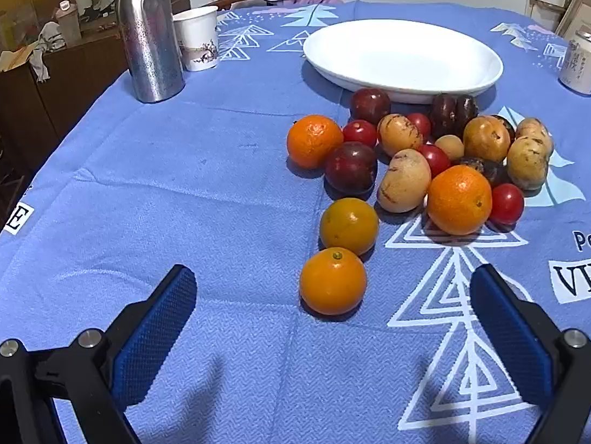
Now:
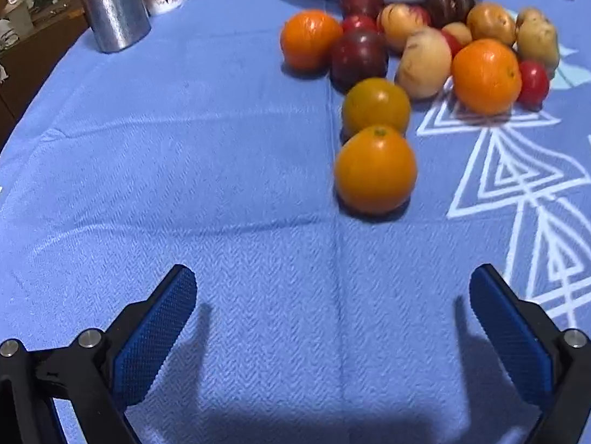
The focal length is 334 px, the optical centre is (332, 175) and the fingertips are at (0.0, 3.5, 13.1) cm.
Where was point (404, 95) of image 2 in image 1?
[375, 216]
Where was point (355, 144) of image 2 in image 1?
[316, 261]
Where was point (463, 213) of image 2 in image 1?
[400, 325]
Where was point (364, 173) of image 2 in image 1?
[320, 284]
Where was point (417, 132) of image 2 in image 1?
[386, 245]
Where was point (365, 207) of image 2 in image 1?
[319, 308]
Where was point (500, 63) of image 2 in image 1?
[470, 192]
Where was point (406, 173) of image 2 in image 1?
[356, 288]
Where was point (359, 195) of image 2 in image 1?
[315, 299]
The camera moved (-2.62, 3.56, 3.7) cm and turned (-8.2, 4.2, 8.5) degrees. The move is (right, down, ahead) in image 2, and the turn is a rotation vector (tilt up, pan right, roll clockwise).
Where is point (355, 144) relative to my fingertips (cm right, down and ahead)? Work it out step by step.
In image 1: (316, 261)
Lens distortion: small
With the camera's turn undone = (316, 261) rotated by (8.2, -4.2, -8.5) degrees = (301, 215)
Disparity in y = 215 - 144 = 71 px
Pixels from centre = 215 - 175 = 40 px
Depth = (focal length * move down - pixels from centre * move ahead) / disparity = (334 * 3.56 - 40 * 3.7) / 71 = (1189.04 - 148) / 71 = 1041.04 / 71 = 14.7 cm
Right of the camera = (x - centre x) * depth / focal length = (355 - 332) * 14.7 / 334 = 1.0 cm
Down from the camera = (y - centre y) * depth / focal length = (144 - 175) * 14.7 / 334 = -1.4 cm
From the fingertips = (right, down, depth) - fingertips = (1.0, -1.4, 14.7) - (0.0, 3.5, 13.1) = (1.0, -4.9, 1.6) cm
Between the fingers? no
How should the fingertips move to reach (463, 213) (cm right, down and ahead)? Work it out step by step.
In image 1: (400, 325)
Lens distortion: large, but it has little effect on this depth
With the camera's turn undone = (400, 325) rotated by (8.2, -4.2, -8.5) degrees = (389, 260)
Disparity in x = 389 - 463 = -74 px
Pixels from centre = 389 - 332 = 57 px
Depth = (focal length * move right - pixels from centre * move ahead) / disparity = (334 * (-2.62) - 57 * 3.7) / (-74) = (-875.08 - 210.9) / (-74) = -1085.98 / (-74) = 14.7 cm
Right of the camera: about 6.1 cm
Down from the camera: about 1.8 cm
From the fingertips = (right, down, depth) - fingertips = (6.1, 1.8, 14.7) - (0.0, 3.5, 13.1) = (6.1, -1.7, 1.6) cm
Between the fingers? no
